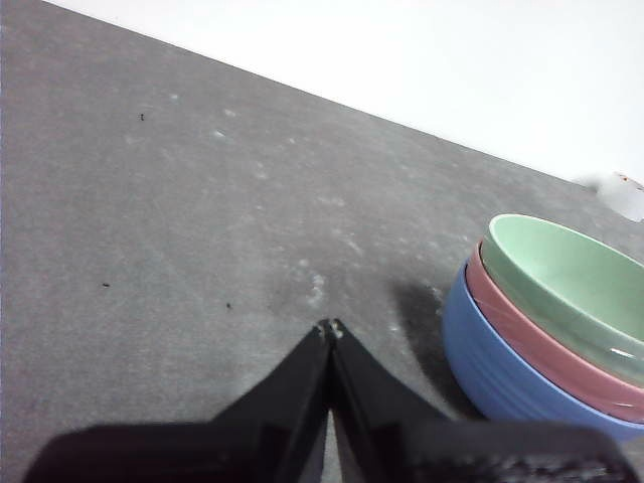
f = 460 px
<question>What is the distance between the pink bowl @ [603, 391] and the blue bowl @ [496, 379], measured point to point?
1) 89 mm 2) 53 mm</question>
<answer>2</answer>
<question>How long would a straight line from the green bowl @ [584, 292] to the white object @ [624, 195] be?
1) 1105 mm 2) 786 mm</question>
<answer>2</answer>
